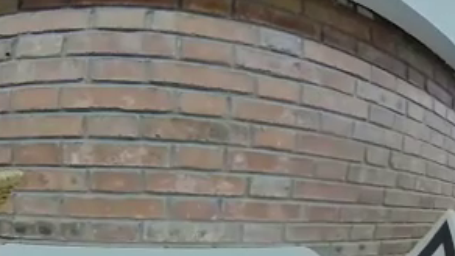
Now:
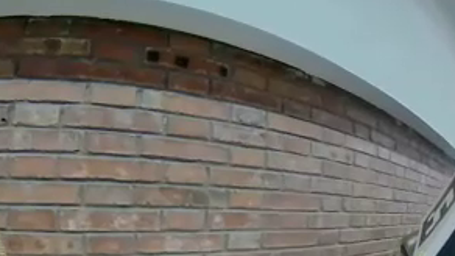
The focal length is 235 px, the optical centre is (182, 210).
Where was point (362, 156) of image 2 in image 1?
[416, 107]
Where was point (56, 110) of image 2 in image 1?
[59, 38]
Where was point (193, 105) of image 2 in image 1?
[213, 27]
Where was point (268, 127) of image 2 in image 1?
[304, 56]
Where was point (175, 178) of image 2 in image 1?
[189, 108]
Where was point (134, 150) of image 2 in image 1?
[143, 76]
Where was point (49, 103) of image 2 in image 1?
[52, 33]
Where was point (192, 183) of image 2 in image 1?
[209, 115]
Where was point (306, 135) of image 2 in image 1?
[350, 70]
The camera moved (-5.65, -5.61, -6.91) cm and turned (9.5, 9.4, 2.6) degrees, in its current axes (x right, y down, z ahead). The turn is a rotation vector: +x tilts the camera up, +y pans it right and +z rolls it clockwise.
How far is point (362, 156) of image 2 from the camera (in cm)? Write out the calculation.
Same point in image 1: (416, 107)
Lens distortion: too large to triangulate
Depth by eye ≈ 79.9 cm
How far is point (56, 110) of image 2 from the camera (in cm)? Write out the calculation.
Same point in image 1: (59, 38)
Lens distortion: too large to triangulate
Depth by eye ≈ 48.0 cm
